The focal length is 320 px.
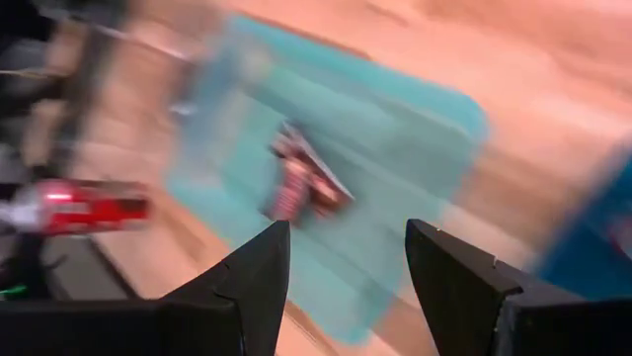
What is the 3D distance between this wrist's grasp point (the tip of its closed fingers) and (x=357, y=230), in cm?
18.8

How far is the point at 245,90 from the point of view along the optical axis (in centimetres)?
37.0

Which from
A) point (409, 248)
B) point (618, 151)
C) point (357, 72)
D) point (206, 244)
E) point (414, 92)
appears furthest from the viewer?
point (206, 244)

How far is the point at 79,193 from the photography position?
0.355 meters

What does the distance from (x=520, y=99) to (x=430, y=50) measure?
8.3cm

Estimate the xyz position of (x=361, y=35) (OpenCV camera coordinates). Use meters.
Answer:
(0.038, -0.136, 0.304)

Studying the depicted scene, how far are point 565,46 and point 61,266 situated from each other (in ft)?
2.494

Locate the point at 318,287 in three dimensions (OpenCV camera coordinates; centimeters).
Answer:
(-0.4, 10.6, 31.0)

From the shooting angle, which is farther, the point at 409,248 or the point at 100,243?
the point at 100,243

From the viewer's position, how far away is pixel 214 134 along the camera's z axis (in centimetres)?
39.0

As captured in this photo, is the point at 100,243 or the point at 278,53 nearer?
the point at 278,53

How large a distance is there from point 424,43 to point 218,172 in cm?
26.3

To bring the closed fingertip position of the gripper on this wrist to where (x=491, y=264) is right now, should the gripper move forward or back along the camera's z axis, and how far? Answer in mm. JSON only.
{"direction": "back", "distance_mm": 37}

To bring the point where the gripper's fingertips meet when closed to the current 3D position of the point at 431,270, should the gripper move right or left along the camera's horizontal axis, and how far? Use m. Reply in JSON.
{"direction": "right", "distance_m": 0.019}

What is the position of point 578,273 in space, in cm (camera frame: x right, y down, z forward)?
(17.1, 6.4, 21.2)

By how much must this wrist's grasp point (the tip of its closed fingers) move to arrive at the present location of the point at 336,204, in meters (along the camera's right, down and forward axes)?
(0.002, 0.005, 0.176)

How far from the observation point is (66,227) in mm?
352

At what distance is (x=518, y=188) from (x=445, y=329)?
0.196m

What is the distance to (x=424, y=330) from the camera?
261 mm

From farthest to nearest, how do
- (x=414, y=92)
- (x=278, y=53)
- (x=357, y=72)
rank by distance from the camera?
(x=278, y=53), (x=357, y=72), (x=414, y=92)

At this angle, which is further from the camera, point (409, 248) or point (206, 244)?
point (206, 244)

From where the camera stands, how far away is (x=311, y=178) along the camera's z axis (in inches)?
11.05

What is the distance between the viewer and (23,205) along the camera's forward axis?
0.352 meters

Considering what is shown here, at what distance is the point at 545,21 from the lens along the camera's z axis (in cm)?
23.2

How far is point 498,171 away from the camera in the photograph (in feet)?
0.794

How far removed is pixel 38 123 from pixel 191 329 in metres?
0.808

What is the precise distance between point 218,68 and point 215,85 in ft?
0.069
